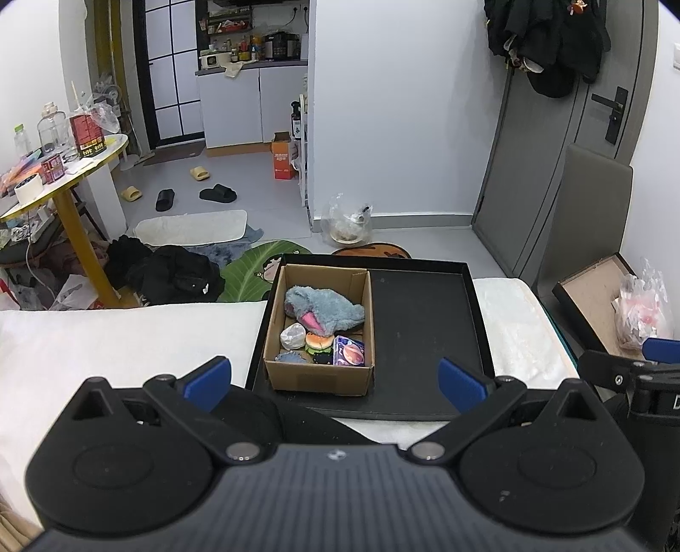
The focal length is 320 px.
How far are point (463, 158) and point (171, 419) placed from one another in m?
1.61

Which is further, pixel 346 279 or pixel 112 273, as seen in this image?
pixel 112 273

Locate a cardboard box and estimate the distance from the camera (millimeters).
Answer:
(319, 376), 418 millimeters

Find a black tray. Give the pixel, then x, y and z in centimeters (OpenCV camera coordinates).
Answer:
(425,331), at (16.6, 9.0, 56.0)

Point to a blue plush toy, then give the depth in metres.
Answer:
(325,308), 0.503 metres

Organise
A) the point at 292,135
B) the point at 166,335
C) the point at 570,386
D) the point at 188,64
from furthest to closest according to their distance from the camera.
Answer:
the point at 188,64, the point at 292,135, the point at 166,335, the point at 570,386

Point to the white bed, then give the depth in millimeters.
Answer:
[106, 344], 497 millimeters

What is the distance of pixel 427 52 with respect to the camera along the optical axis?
997mm

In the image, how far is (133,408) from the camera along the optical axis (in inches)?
2.99

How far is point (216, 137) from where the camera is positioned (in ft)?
7.18

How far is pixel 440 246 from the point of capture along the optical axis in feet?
5.02

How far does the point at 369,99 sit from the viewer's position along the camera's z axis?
1139 millimetres

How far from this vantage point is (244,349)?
524 mm

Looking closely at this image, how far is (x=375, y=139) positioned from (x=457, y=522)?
4.643ft

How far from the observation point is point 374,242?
4.969 ft

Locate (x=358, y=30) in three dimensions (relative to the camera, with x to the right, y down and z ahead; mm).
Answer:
(89, -969, 919)

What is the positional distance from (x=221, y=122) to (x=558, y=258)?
2370 mm

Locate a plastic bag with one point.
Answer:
(638, 310)

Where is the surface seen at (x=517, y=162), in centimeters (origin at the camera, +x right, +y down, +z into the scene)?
(82.9, -54.9, 119.1)

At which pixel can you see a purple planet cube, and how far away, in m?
(351, 350), 0.478 m

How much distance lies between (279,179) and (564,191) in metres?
1.71

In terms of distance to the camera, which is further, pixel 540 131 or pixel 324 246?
pixel 324 246

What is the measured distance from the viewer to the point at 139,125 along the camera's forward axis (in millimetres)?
2270
